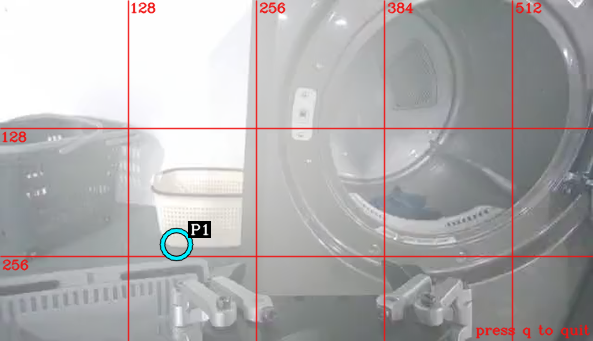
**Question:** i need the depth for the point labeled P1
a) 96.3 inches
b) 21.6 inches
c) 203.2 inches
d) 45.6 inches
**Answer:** b)

